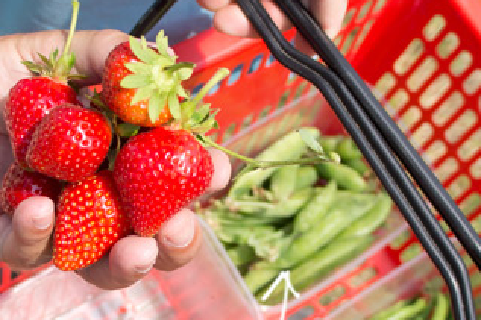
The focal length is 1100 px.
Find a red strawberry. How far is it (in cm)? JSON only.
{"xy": [40, 91], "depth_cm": 49.4}
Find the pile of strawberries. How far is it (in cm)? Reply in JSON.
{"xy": [108, 146], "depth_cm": 48.9}
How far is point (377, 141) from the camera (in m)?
0.457
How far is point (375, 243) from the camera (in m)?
0.720
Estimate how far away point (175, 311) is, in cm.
70.0
